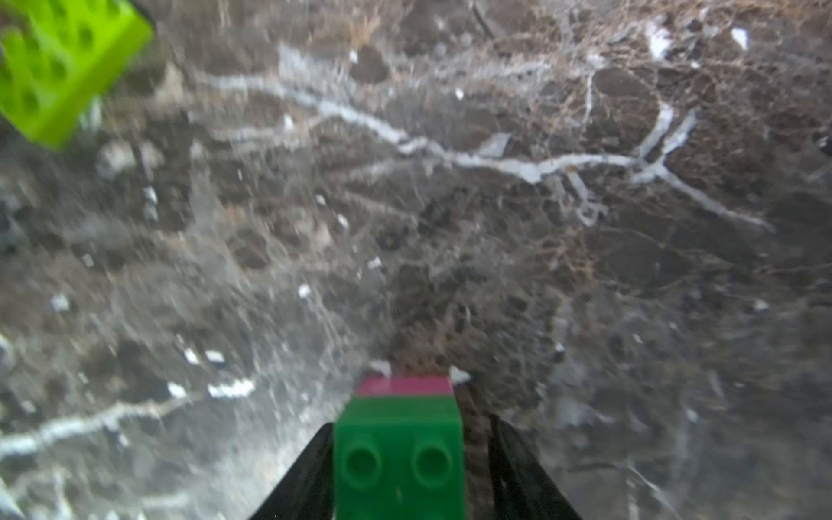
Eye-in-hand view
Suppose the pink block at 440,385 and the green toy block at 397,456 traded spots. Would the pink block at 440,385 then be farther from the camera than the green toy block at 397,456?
no
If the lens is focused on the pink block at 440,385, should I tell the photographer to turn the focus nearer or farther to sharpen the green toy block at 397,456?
nearer
